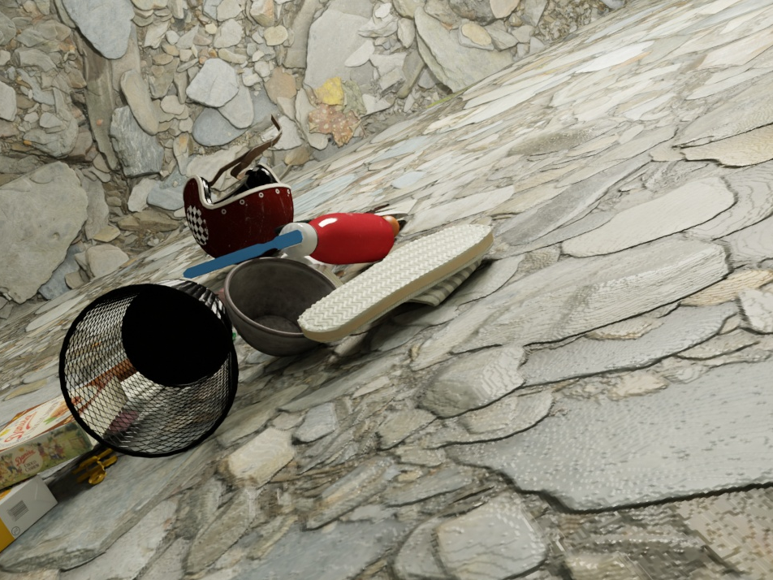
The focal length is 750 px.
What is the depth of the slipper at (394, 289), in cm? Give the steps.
Edges: (298, 321), (492, 243)
Actual size across the line of sight ≈ 24.1 cm
Apparent size = √((492 - 298)² + (321 - 243)²) = 209 px
Depth = focal length × actual size / apparent size = 750 × 24.1 / 209 = 86.5 cm
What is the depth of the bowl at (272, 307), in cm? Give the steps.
Edges: (223, 286), (336, 286)
Actual size across the line of sight ≈ 13.6 cm
Apparent size = 336 - 223 = 113 px
Depth = focal length × actual size / apparent size = 750 × 13.6 / 113 = 90.3 cm
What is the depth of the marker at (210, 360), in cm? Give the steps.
Edges: (230, 329), (180, 385)
Actual size across the line of sight ≈ 10.6 cm
Apparent size = √((230 - 180)² + (385 - 329)²) = 75 px
Depth = focal length × actual size / apparent size = 750 × 10.6 / 75 = 106.0 cm
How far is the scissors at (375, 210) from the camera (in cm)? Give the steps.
Edges: (299, 220), (402, 228)
Actual size across the line of sight ≈ 16.0 cm
Apparent size = √((402 - 299)² + (228 - 220)²) = 103 px
Depth = focal length × actual size / apparent size = 750 × 16.0 / 103 = 116.5 cm
